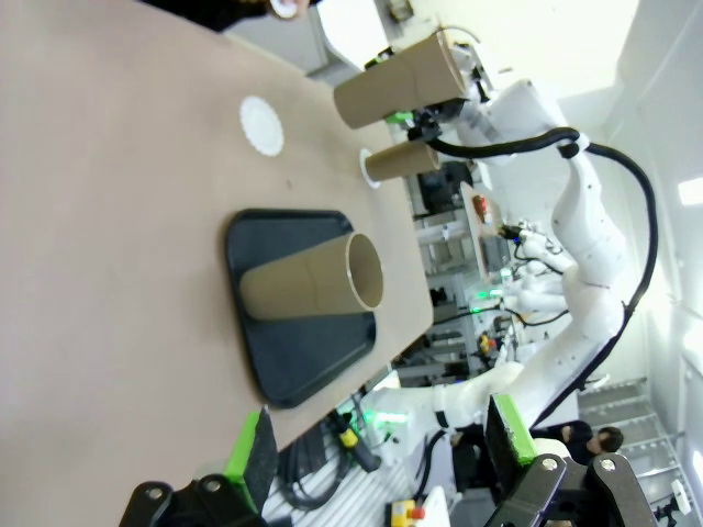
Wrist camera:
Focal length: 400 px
> Point (226, 113) is how far from the camera? Tell me briefly.
Point (226, 113) is at a depth of 506 mm.
> How far from the camera would you say point (645, 346) is? Tell me briefly.
Along the camera's viewing axis, point (645, 346) is 3945 mm out.
> Can you tell if point (643, 27) is more than 4000 mm away from the camera?
nope
> What's the z-distance of point (647, 155) from the camera? Tell me briefly.
From the viewpoint of this photo, point (647, 155) is 3099 mm away.
> Give me the depth of point (280, 102). Tell me briefly.
The camera sees point (280, 102) at a depth of 630 mm.
